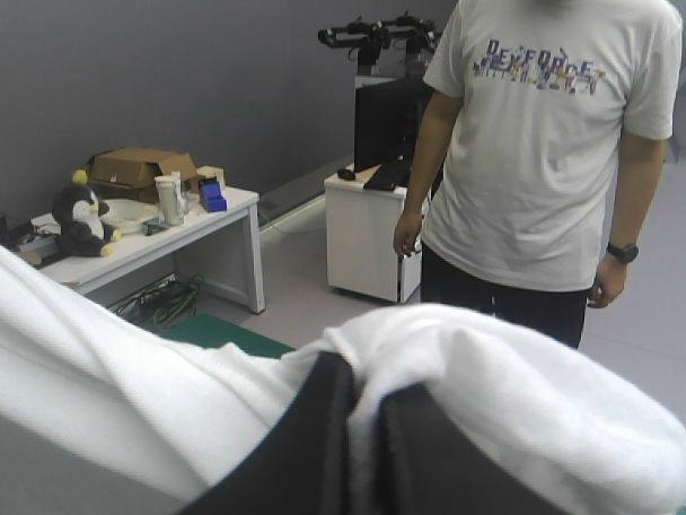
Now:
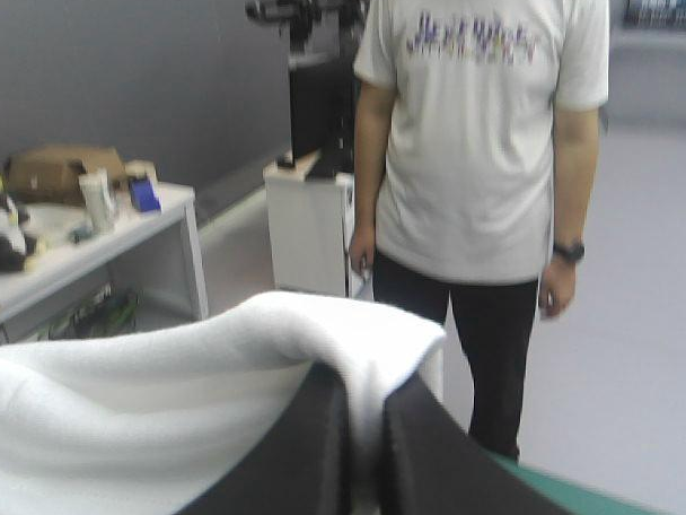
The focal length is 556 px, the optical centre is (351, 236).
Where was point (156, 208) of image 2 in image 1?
[222, 208]
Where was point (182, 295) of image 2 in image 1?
[240, 287]
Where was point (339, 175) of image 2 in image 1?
[397, 187]
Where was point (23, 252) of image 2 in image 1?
[100, 239]
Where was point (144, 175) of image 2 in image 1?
[214, 174]
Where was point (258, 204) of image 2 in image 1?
[317, 209]
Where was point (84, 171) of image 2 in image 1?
[160, 173]
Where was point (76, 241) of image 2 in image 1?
[148, 232]
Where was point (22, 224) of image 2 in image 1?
[101, 215]
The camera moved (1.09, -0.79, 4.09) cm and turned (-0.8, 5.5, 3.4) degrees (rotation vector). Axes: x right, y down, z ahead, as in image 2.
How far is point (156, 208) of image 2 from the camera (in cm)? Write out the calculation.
In image 1: (222, 208)
Lens distortion: small
With the camera's turn undone = (222, 208) rotated by (0.8, -5.5, -3.4) degrees = (162, 209)
Parallax in x = 162 - 156 = 6 px, too small to triangulate
Estimated depth ≈ 214.3 cm
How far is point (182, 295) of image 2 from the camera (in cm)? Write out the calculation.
In image 1: (240, 287)
Lens distortion: small
With the camera's turn undone = (240, 287) rotated by (0.8, -5.5, -3.4) degrees = (187, 289)
Parallax in y = 289 - 295 = -6 px, too small to triangulate
Estimated depth ≈ 251.4 cm
